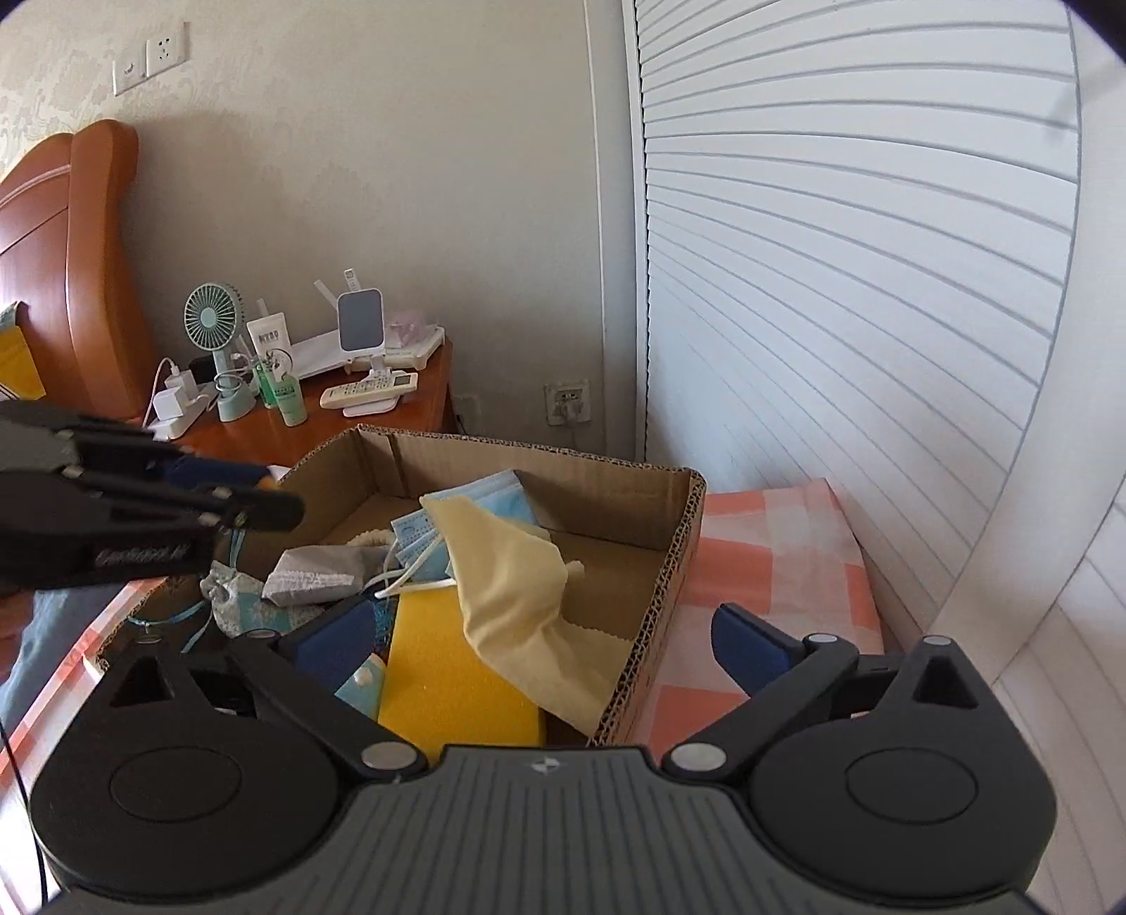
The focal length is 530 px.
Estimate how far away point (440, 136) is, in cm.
69.5
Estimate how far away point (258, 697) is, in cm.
6.9
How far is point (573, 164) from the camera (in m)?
0.742
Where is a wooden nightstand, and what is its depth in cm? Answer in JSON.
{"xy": [309, 430], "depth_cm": 64.3}
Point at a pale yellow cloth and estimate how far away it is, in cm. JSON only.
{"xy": [514, 576], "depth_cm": 21.5}
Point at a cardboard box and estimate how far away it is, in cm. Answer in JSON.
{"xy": [675, 557], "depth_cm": 23.1}
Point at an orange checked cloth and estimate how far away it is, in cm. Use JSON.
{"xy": [774, 557], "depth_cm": 31.6}
